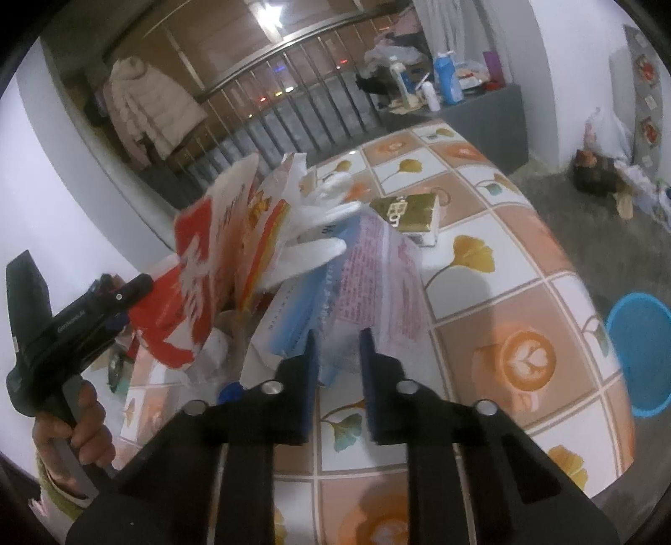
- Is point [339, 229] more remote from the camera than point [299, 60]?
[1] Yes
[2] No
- [2]
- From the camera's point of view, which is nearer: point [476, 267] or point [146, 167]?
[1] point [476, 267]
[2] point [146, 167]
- [1]
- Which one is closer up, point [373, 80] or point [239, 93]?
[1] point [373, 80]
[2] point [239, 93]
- [1]
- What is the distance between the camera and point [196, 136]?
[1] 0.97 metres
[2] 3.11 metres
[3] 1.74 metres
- [3]
